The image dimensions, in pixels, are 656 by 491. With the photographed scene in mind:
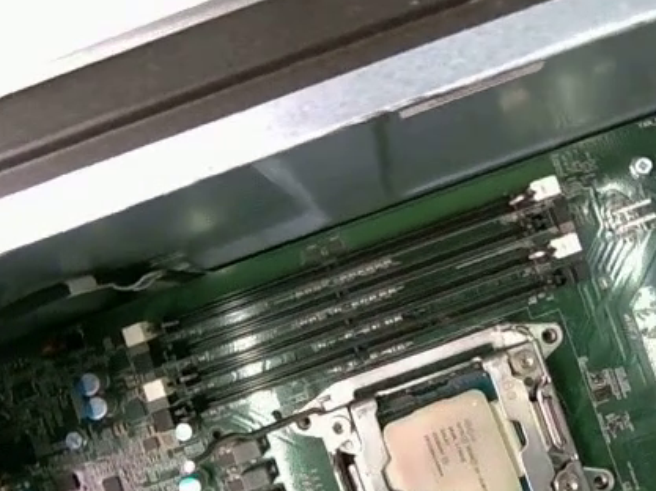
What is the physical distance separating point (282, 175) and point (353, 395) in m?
0.109

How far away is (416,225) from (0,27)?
19.0cm

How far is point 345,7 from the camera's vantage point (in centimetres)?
7.9

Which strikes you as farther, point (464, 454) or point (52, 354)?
point (52, 354)

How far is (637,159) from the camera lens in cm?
21.7

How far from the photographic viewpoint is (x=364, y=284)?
8.82 inches

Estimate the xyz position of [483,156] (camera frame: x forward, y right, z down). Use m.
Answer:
(0.197, 0.050, -0.028)

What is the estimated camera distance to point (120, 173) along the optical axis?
3.24 inches

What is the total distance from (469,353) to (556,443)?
0.143 feet

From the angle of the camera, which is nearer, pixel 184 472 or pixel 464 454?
pixel 464 454

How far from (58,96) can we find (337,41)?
0.036 metres

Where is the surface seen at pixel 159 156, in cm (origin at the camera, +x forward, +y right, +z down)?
(8.2, -2.1, -1.1)

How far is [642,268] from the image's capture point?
0.214m

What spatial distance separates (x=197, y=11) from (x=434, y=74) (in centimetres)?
20.8

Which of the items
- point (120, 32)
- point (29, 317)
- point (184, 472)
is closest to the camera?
point (29, 317)

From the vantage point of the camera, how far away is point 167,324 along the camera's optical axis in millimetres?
226

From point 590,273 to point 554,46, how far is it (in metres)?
0.158

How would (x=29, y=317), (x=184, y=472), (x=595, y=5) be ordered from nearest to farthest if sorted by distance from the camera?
(x=595, y=5) → (x=29, y=317) → (x=184, y=472)

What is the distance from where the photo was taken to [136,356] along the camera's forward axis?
0.216 meters

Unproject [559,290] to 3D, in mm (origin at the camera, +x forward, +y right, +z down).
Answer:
(217, 83, 16)

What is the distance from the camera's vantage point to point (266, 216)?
0.182 meters

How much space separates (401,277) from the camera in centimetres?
22.2

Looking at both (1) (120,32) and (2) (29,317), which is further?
(1) (120,32)
